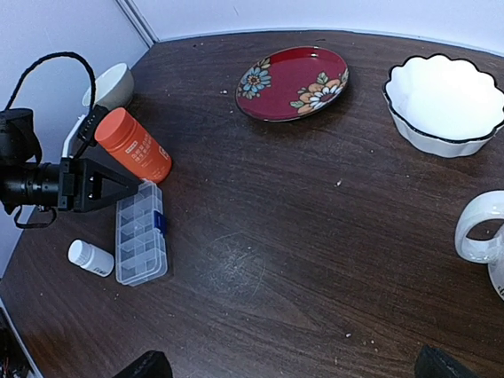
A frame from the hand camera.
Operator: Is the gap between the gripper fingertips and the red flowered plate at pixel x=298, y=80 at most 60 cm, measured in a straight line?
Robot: Yes.
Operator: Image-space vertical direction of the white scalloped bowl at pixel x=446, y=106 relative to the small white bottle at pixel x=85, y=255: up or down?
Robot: Up.
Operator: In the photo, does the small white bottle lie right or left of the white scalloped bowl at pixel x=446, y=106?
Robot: Left.
